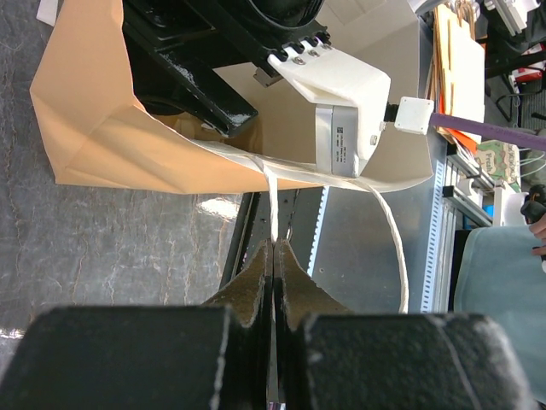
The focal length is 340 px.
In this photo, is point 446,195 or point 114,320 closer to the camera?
point 114,320

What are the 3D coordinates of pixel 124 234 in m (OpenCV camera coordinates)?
(-0.164, 0.030, 0.356)

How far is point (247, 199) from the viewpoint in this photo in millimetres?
461

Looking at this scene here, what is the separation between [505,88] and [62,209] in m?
4.441

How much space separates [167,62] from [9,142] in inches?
9.48

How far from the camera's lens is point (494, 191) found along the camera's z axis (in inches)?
38.18

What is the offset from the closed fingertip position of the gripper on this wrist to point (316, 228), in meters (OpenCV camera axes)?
(0.062, 0.017, 0.383)

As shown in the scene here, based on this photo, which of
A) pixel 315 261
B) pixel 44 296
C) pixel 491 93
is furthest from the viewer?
pixel 491 93

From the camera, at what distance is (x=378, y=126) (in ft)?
0.615

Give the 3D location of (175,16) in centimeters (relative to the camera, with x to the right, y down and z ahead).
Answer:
(-5.1, -9.3, 16.3)

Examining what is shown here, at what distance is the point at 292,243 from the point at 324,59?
1.149 feet

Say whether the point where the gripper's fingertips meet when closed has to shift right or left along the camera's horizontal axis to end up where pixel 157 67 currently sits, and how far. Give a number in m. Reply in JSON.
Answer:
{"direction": "left", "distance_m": 0.062}

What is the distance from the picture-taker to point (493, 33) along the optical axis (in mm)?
1581

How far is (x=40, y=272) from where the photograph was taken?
0.308m

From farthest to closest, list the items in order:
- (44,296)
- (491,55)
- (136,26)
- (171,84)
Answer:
(491,55) → (44,296) → (171,84) → (136,26)

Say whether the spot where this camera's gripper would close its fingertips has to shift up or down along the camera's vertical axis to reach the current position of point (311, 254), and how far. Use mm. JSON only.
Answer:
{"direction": "down", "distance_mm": 56}

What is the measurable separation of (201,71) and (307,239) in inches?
15.10

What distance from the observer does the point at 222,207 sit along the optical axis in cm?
43.3

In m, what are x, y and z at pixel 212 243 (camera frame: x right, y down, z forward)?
(-0.083, 0.047, 0.421)

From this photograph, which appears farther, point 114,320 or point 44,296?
point 44,296

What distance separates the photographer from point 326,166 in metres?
0.189

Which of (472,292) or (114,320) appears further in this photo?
(472,292)

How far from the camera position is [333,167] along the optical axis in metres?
0.190

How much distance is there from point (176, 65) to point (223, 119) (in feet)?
0.109

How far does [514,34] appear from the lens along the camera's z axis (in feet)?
4.293

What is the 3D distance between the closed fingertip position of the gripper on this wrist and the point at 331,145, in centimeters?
6.7

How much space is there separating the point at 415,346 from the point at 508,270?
36.86 inches
